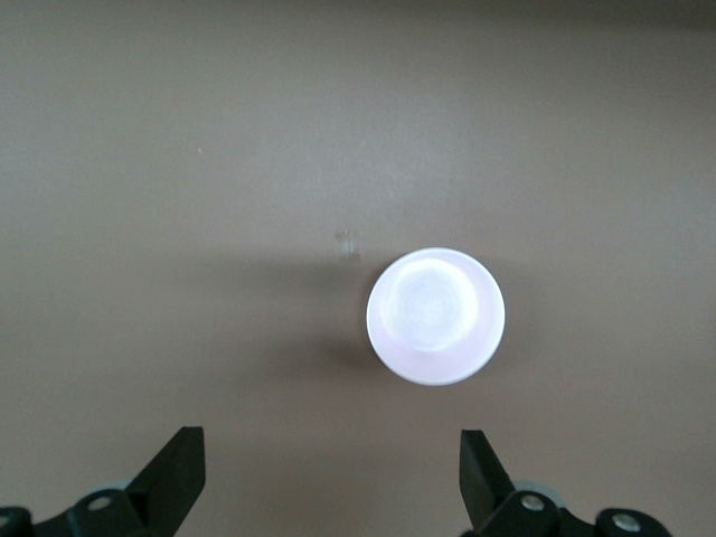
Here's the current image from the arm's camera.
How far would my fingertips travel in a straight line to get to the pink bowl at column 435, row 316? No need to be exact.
approx. 27 cm
